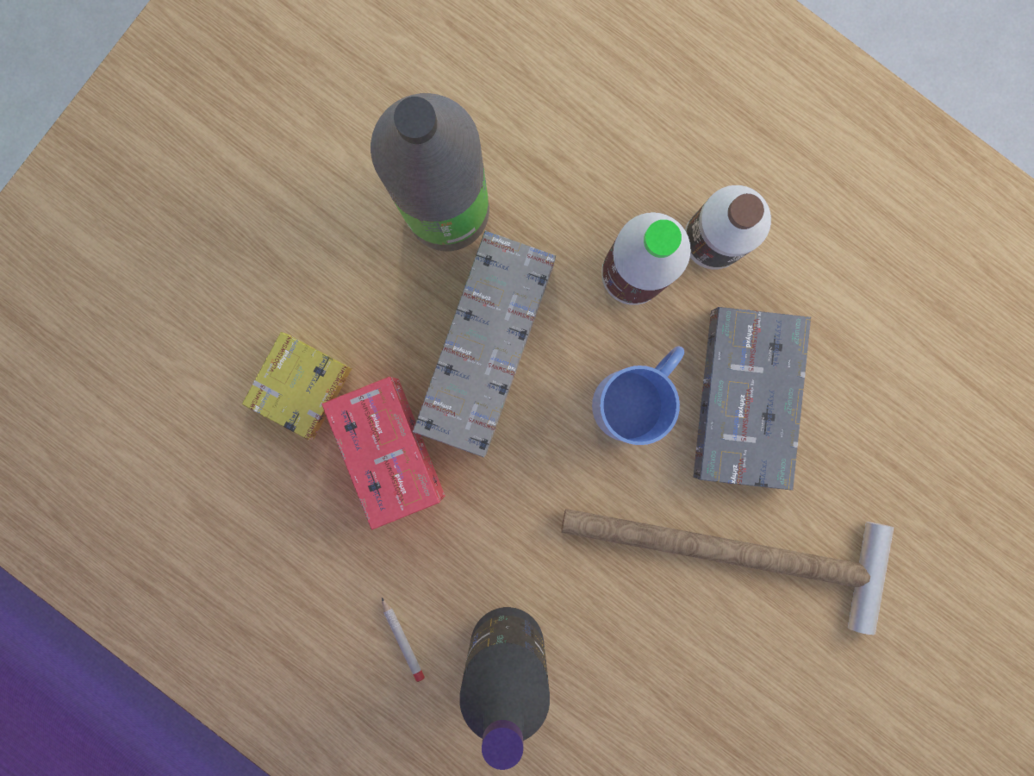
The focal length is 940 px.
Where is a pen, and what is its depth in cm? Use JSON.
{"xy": [402, 641], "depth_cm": 96.5}
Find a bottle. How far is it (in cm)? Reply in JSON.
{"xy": [645, 258], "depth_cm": 80.8}
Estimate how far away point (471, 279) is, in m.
0.91
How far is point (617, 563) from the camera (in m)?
0.98
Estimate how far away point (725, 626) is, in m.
0.97
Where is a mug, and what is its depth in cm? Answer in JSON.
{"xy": [638, 402], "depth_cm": 97.5}
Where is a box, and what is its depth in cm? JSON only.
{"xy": [295, 385], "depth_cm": 95.3}
